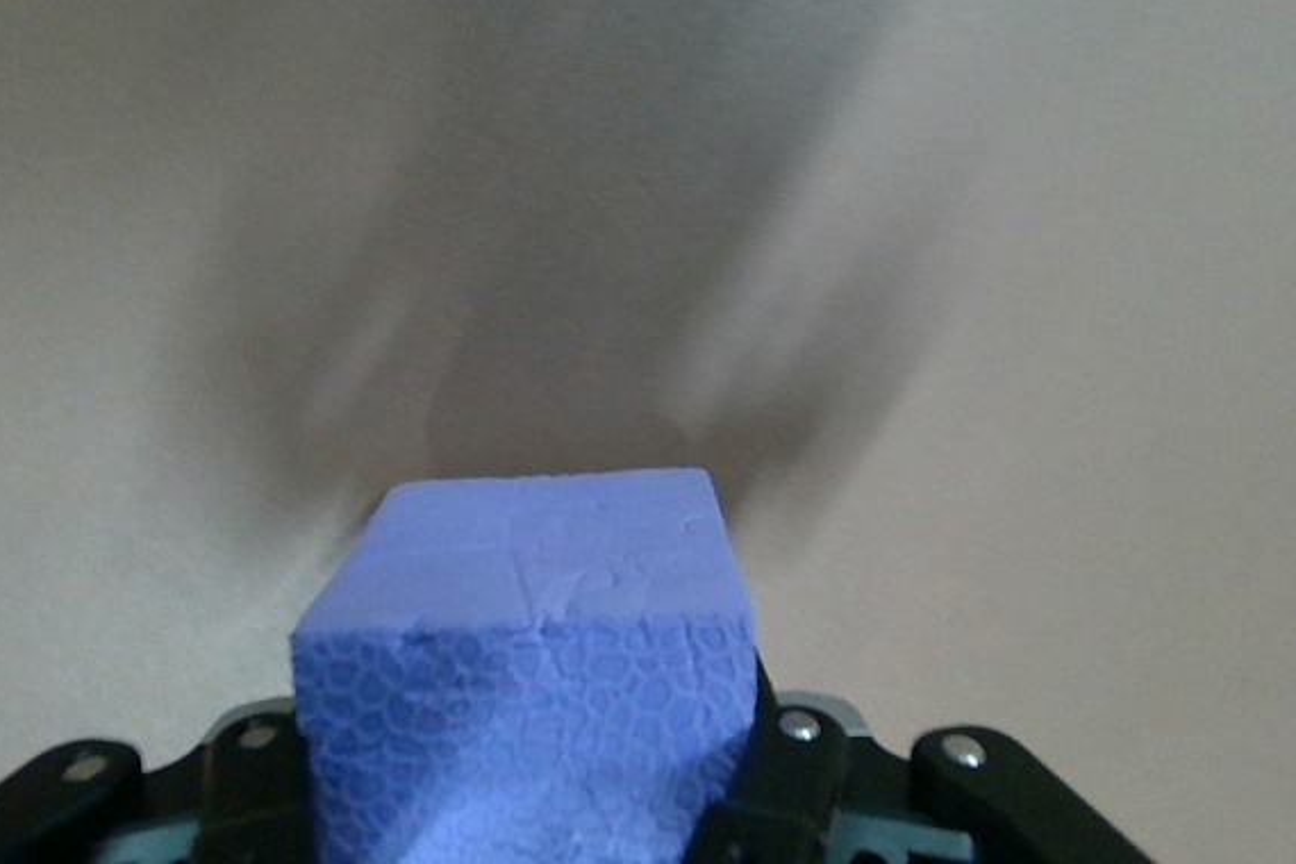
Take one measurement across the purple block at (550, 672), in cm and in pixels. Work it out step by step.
True size ≈ 5.5 cm
Edges: (296, 686), (752, 661)
Size in pixels = √((752 - 296)² + (686 - 661)²) = 457 px
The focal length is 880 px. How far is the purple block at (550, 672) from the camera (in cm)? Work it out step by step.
Depth = focal length · true size / size in pixels = 880 · 5.5 / 457 = 10.6 cm
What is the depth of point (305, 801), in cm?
9.7
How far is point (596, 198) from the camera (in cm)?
16.9
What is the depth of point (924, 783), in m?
0.10
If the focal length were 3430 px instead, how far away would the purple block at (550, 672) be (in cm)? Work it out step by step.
Depth = focal length · true size / size in pixels = 3430 · 5.5 / 457 = 41.3 cm
